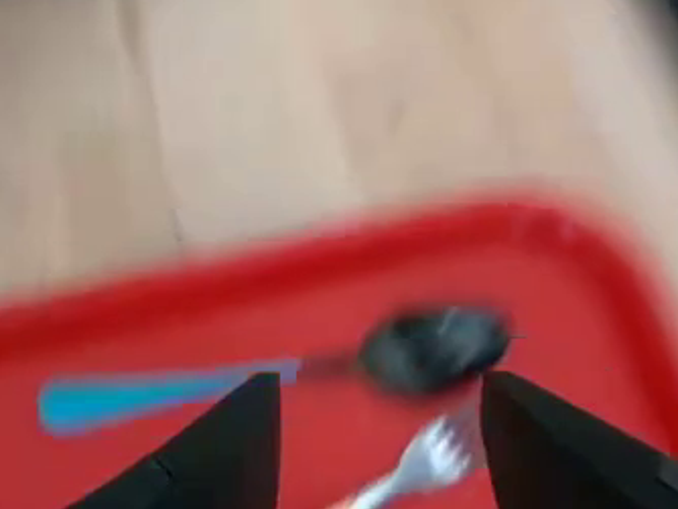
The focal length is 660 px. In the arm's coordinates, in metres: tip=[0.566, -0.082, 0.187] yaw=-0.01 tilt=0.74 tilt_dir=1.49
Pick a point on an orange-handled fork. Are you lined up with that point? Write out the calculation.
Orange-handled fork: pixel (372, 491)
Where the gripper would land, going straight down: (313, 487)
Error right in the image ≈ 0.025 m
Error up in the image ≈ -0.002 m
Image right, in the arm's axes = (cos(yaw), sin(yaw)) = (cos(-0.01), sin(-0.01)) = (1.000, -0.010)
Image up, in the arm's axes = (-sin(yaw), cos(yaw)) = (0.010, 1.000)
Move = error right · image right + error up · image up = 0.025 · (1.000, -0.010) + (-0.002) · (0.010, 1.000) = (0.025, -0.002) m
New position = tip + move = (0.566, -0.082) + (0.025, -0.002) = (0.591, -0.084) m
Length of the move = √(0.025² + (-0.002)²) = 0.025 m
Lined up (within 0.02 m)? 0.025 ≥ 0.02, so no
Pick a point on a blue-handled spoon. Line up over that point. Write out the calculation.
Blue-handled spoon: pixel (195, 390)
Where the gripper would land, going straight down: (313, 487)
Error right in the image ≈ -0.052 m
Error up in the image ≈ 0.040 m
Image right, in the arm's axes = (cos(yaw), sin(yaw)) = (cos(-0.01), sin(-0.01)) = (1.000, -0.010)
Image up, in the arm's axes = (-sin(yaw), cos(yaw)) = (0.010, 1.000)
Move = error right · image right + error up · image up = -0.052 · (1.000, -0.010) + 0.040 · (0.010, 1.000) = (-0.052, 0.041) m
New position = tip + move = (0.566, -0.082) + (-0.052, 0.041) = (0.514, -0.041) m
Length of the move = √((-0.052)² + 0.041²) = 0.066 m
Lined up before the move (within 0.02 m)? 0.066 ≥ 0.02, so no
